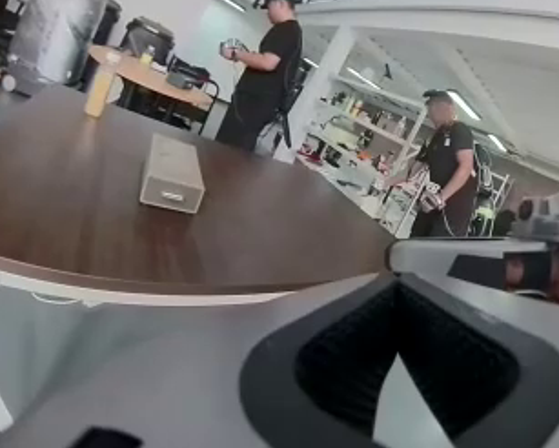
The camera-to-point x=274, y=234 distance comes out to 29 in.
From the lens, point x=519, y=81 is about 91 in away.
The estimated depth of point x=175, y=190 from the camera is 23 in.
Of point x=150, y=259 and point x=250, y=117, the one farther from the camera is point x=250, y=117.
